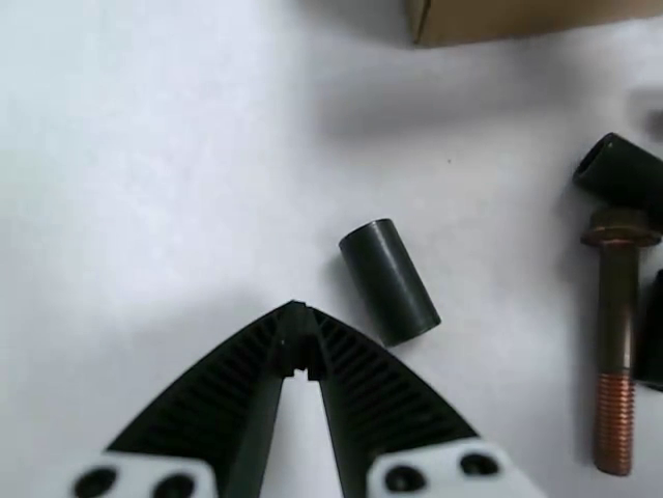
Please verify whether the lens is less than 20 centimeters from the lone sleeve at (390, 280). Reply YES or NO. YES.
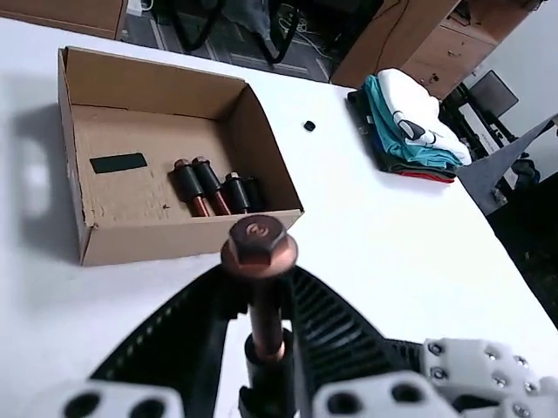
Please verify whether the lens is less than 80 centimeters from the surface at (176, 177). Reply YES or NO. YES.
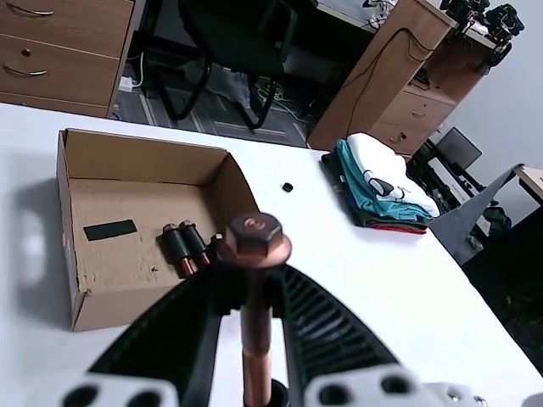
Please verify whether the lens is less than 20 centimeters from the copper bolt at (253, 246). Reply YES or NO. YES.
